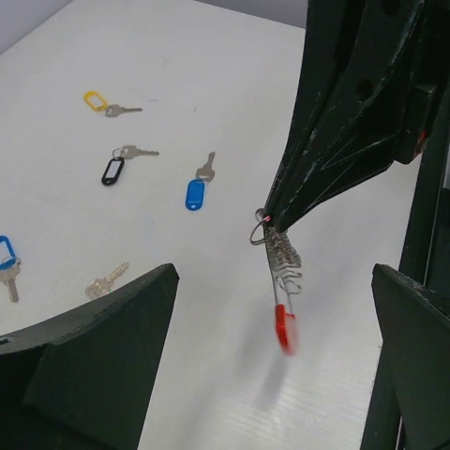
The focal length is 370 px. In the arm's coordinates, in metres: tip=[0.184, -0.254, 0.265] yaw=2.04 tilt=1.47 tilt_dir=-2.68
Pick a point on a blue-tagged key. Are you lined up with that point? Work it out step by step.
Blue-tagged key: at (5, 258)
Spot straight below the gripper: (260, 389)
Error right in the image ≈ -0.292 m
Error up in the image ≈ 0.131 m
Image right, in the arm's axes = (cos(yaw), sin(yaw)) = (cos(2.04), sin(2.04)) = (-0.452, 0.892)
Image up, in the arm's axes = (-sin(yaw), cos(yaw)) = (-0.892, -0.452)
Move = error right × image right + error up × image up = -0.292 × (-0.452, 0.892) + 0.131 × (-0.892, -0.452) = (0.015, -0.320) m
Goal = tip + move = (0.184, -0.254) + (0.015, -0.320) = (0.199, -0.574) m
Length of the move = √(0.015² + (-0.320)²) = 0.320 m
Lined up (within 0.02 m)? 0.320 ≥ 0.02, so no
